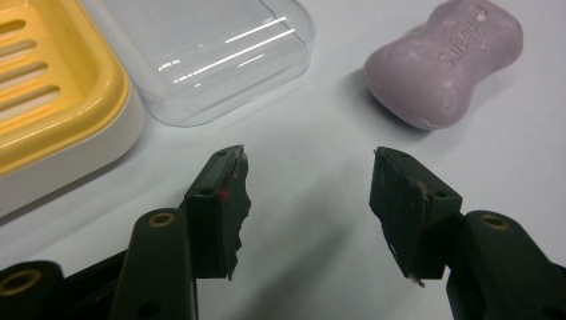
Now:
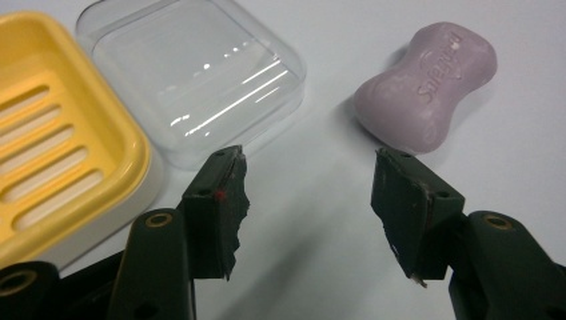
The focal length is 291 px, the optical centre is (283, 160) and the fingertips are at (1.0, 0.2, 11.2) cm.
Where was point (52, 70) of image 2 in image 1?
[32, 5]
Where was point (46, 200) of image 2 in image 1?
out of view
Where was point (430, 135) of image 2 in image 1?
[450, 105]
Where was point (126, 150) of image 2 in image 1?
[98, 82]
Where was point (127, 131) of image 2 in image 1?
[104, 64]
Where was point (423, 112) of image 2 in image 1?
[444, 79]
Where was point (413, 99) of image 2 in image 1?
[433, 64]
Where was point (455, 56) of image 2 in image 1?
[481, 27]
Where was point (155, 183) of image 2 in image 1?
[131, 130]
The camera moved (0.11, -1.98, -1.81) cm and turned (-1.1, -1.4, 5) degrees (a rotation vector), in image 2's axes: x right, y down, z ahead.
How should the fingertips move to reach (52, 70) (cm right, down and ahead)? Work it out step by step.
In image 1: (32, 5)
Lens distortion: small
Corrected for the turn = (32, 5) rotated by (1.1, 1.4, -5) degrees = (29, 23)
Shift in y = 23 - 70 = -47 px
Pixels from centre = 23 - 160 = -137 px
Depth = (focal length * move down - pixels from centre * move ahead) / shift = (291 * (-1.98) - (-137) * (-1.81)) / (-47) = (-576.18 - 247.97) / (-47) = -824.15 / (-47) = 17.5 cm
Right of the camera = (x - centre x) * depth / focal length = (52 - 283) * 17.5 / 291 = -13.9 cm
Down from the camera = (y - centre y) * depth / focal length = (70 - 160) * 17.5 / 291 = -5.4 cm
From the fingertips = (right, down, depth) - fingertips = (-13.9, -5.4, 17.5) - (1.0, 0.2, 11.2) = (-14.9, -5.6, 6.3) cm
Between the fingers? no
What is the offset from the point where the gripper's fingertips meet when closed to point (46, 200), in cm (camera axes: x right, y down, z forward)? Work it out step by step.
In image 1: out of view, so can't triangulate
Estimated depth: about 13.7 cm
Right of the camera = (x - centre x) * depth / focal length = (46 - 283) * 13.7 / 291 = -11.2 cm
Down from the camera = (y - centre y) * depth / focal length = (200 - 160) * 13.7 / 291 = 1.9 cm
From the fingertips = (right, down, depth) - fingertips = (-11.2, 1.9, 13.7) - (1.0, 0.2, 11.2) = (-12.2, 1.7, 2.5) cm
Between the fingers? no
